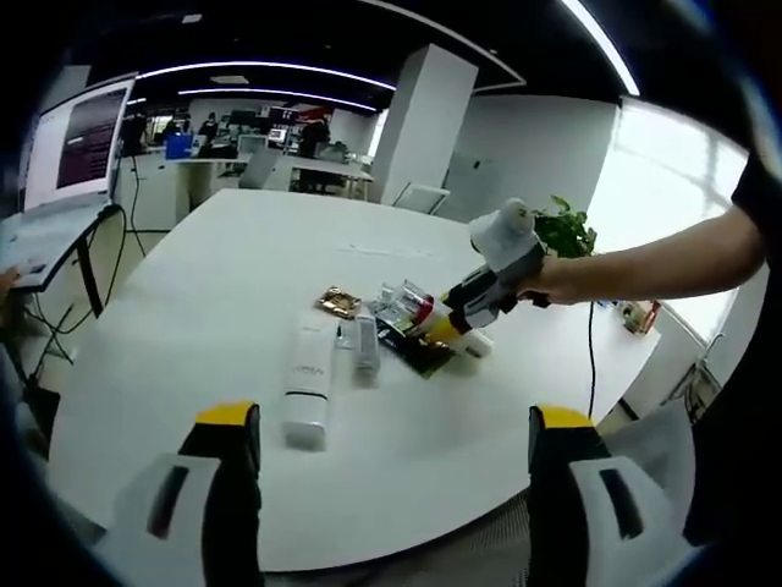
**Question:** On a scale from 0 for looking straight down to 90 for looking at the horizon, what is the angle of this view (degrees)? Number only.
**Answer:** 61

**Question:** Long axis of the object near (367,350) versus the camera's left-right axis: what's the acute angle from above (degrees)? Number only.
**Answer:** 85

